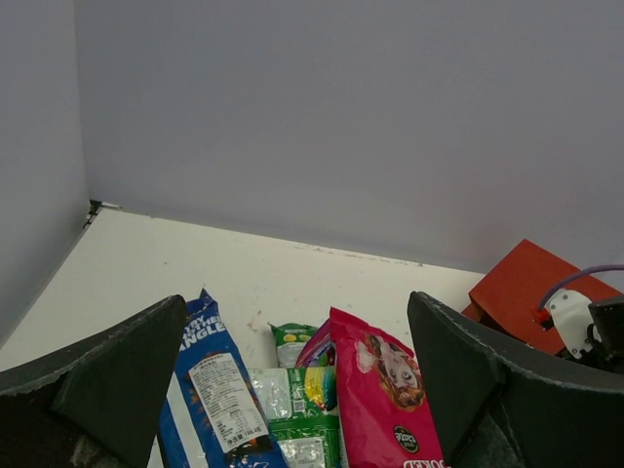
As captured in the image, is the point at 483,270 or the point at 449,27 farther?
the point at 483,270

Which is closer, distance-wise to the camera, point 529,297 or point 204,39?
point 204,39

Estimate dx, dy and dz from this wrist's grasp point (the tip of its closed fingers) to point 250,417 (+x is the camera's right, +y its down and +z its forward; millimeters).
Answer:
(-56, 146, 208)

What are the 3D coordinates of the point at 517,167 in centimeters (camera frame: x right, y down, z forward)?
(39.2, -13.8, 74.4)

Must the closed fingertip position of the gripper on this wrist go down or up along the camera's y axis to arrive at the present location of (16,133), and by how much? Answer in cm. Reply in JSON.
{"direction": "up", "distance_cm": 15.2}

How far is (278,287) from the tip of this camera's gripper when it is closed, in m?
0.522

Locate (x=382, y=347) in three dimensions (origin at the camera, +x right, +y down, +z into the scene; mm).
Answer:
(83, 142, 487)

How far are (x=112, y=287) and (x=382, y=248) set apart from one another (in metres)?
0.531

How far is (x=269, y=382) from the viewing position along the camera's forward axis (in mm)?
431

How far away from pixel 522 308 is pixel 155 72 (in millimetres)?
727

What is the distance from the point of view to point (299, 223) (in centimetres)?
78.7

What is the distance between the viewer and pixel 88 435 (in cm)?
8.3

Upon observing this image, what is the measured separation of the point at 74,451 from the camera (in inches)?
3.08

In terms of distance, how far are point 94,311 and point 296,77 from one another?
0.466 m

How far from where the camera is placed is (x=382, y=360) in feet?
1.531

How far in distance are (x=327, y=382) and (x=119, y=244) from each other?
43.1 cm

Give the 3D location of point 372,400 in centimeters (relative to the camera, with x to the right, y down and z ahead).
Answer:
(6.0, 18.0, 41.8)

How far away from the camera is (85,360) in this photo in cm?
8.4

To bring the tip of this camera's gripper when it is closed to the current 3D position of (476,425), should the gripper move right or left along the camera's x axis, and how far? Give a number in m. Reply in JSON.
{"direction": "right", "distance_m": 0.046}

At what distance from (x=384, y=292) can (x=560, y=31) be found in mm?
521

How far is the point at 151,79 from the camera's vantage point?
600mm

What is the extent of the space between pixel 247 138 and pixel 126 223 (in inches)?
10.62

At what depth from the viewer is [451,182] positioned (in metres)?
0.754

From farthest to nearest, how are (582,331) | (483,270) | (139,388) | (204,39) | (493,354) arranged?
(483,270) → (204,39) → (582,331) → (139,388) → (493,354)

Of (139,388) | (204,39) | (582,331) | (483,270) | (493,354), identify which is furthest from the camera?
(483,270)

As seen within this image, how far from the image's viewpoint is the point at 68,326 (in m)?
0.498

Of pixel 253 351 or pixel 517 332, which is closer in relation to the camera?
pixel 253 351
